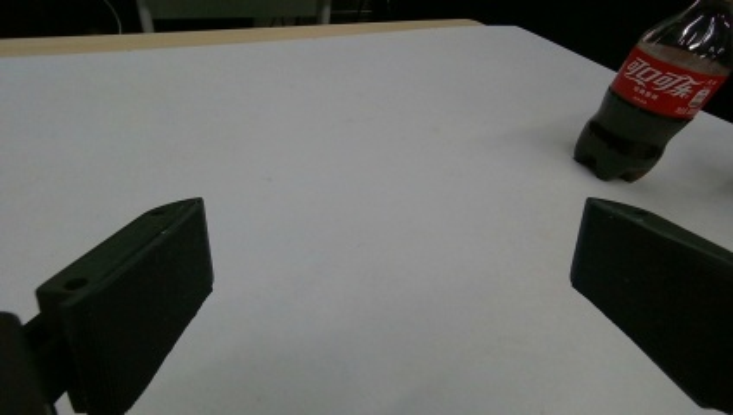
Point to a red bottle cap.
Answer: Not visible
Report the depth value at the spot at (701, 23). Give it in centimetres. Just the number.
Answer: 25.2
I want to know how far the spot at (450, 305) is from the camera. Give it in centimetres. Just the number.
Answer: 20.3
